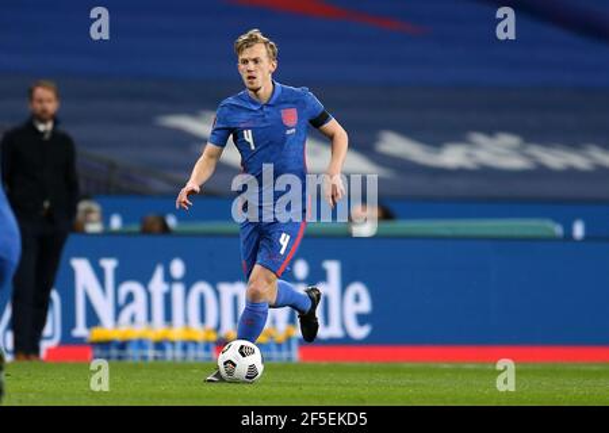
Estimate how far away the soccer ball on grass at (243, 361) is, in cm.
999.2
